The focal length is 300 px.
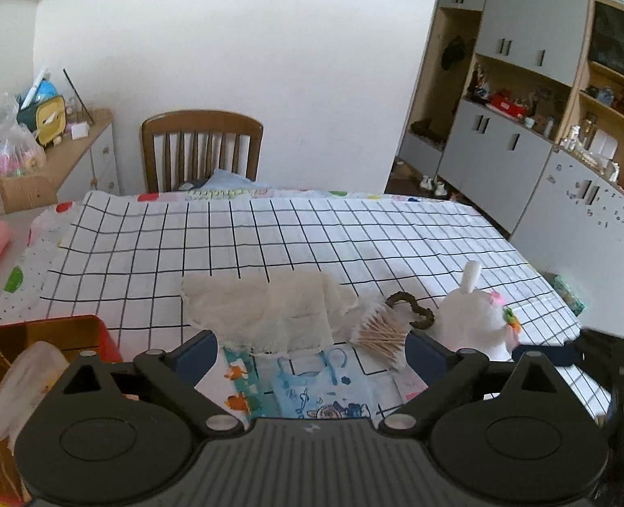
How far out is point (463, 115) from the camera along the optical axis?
7.387ft

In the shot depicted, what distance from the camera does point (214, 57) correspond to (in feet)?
2.974

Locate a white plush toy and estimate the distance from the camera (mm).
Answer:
(475,319), 309 mm

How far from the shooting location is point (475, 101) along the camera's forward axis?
2.123 meters

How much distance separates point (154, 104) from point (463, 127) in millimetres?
2408

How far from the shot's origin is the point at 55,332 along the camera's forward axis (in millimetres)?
222

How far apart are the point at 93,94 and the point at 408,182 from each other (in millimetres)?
2657

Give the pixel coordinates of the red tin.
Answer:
(50, 326)

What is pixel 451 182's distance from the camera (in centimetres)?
253.1

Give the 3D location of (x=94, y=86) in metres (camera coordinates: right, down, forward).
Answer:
(-0.800, -0.623, 0.779)

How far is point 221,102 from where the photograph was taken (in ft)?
3.386

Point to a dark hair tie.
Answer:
(415, 308)

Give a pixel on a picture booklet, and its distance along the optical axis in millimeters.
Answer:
[243,384], 259 millimeters

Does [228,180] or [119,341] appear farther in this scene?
[228,180]

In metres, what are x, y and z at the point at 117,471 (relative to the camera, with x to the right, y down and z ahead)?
(-0.036, 0.040, 0.036)

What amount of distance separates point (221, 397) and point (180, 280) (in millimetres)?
188

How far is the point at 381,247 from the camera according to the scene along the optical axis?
20.32 inches

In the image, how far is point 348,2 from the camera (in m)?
0.898

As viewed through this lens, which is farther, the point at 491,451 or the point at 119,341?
the point at 119,341

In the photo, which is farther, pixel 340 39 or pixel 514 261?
pixel 340 39

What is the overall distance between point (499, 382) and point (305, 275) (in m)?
0.311

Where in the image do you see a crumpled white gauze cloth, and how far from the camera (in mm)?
(270, 310), 319 mm

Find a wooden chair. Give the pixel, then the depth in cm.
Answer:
[202,121], 96.4 cm
